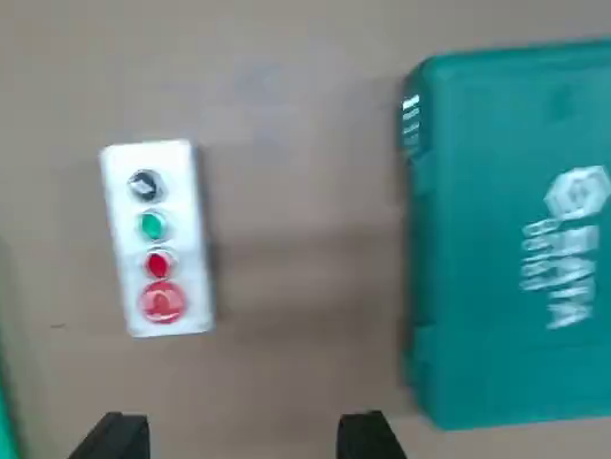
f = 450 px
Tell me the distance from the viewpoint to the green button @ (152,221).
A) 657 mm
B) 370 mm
B
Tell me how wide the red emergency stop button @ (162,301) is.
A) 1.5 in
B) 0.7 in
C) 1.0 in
A
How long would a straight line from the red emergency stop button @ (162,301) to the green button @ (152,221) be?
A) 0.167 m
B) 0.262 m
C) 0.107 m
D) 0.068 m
D
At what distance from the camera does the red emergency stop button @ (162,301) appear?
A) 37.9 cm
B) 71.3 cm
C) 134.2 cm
A
